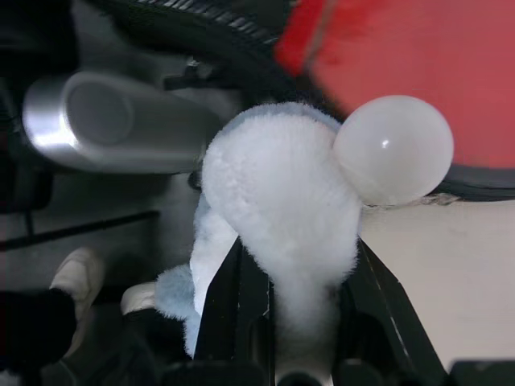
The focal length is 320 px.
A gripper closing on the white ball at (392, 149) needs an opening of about 2.3 centimetres.
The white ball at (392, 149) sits 6.3 centimetres from the camera.
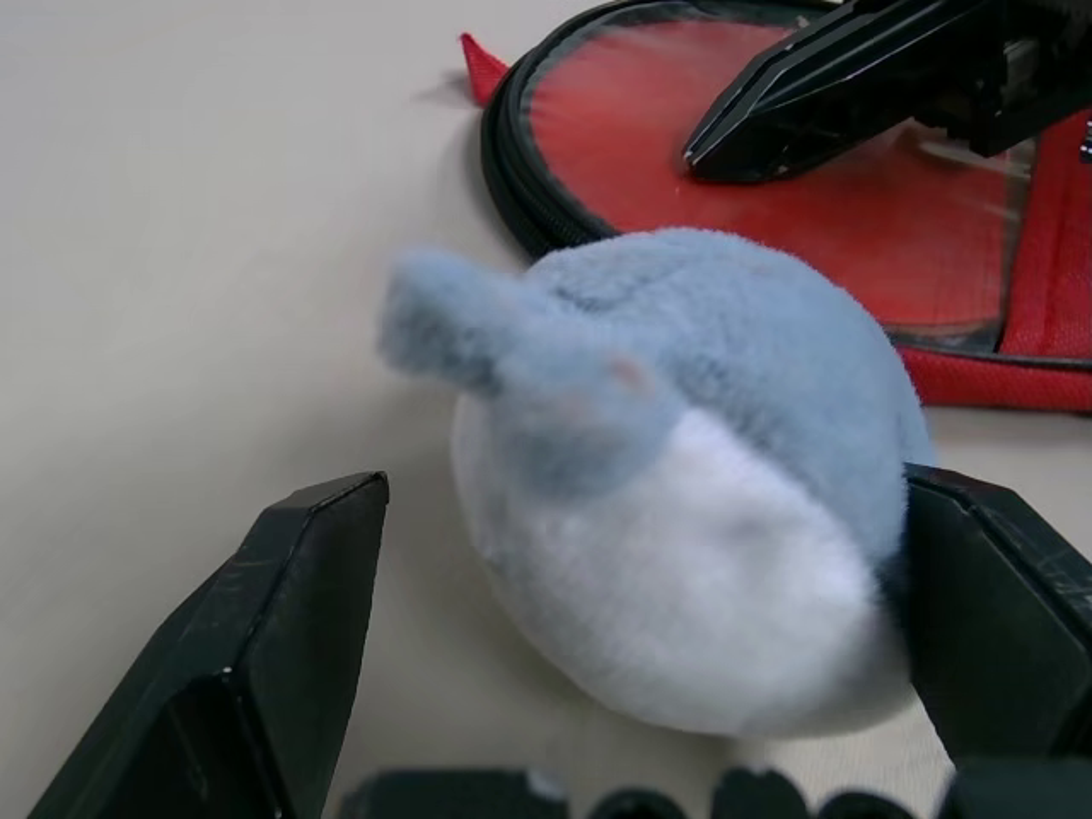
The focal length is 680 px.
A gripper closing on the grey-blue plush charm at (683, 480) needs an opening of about 5.7 centimetres.
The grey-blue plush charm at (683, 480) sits 7.4 centimetres from the camera.
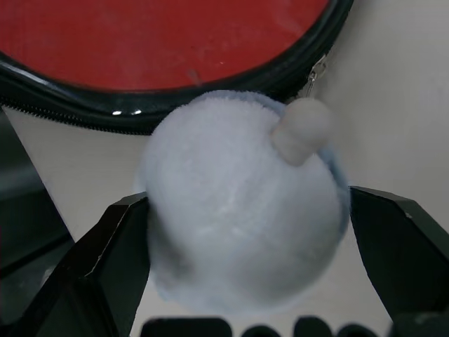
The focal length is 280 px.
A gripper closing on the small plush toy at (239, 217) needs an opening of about 6.6 centimetres.
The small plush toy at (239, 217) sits 7.2 centimetres from the camera.
